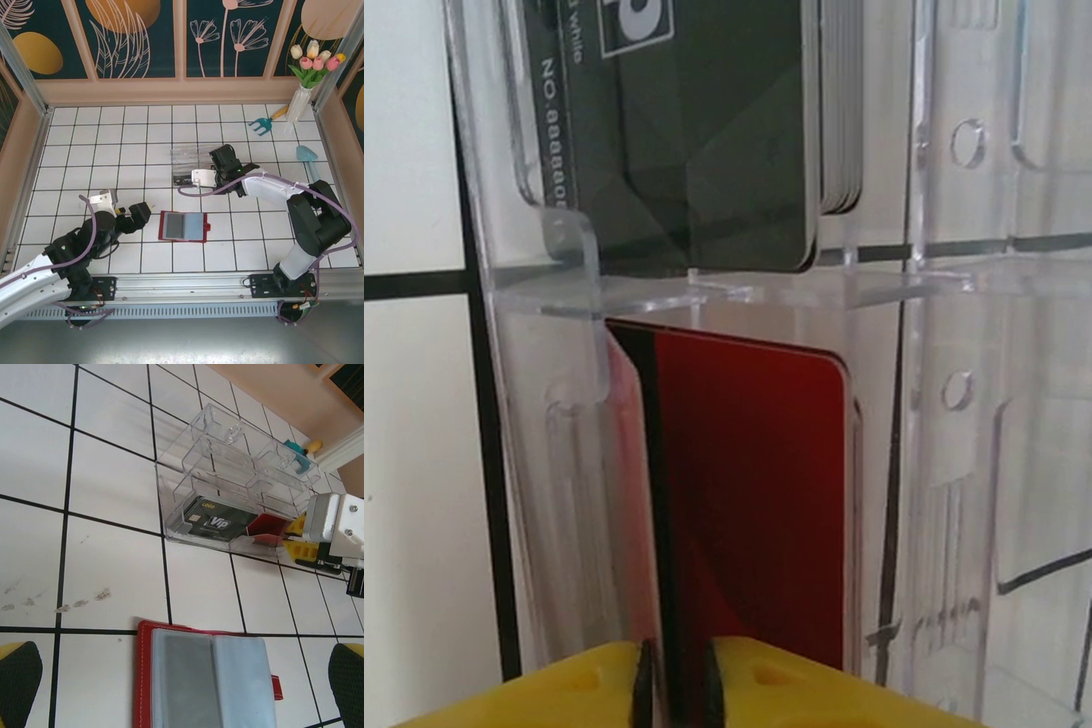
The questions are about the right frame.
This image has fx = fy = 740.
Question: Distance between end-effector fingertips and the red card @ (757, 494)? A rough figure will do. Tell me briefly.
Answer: About 26 millimeters straight-line.

